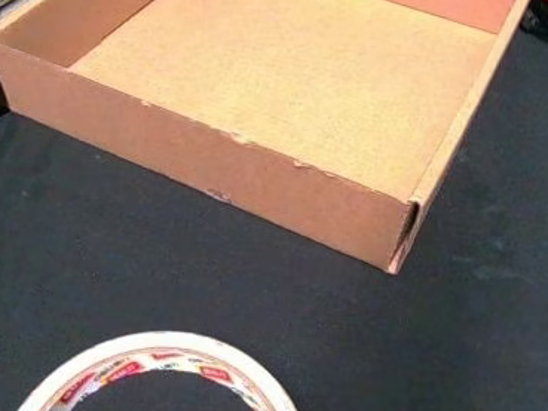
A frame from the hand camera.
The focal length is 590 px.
real distance the white tape seen at (156, 350) to the point at (489, 281): 129 millimeters
farther from camera (the white tape seen at (156, 350) vs the point at (489, 281)): the point at (489, 281)
camera-to-point at (2, 158) distance: 259 millimeters
depth reading for the point at (437, 390): 192 millimeters
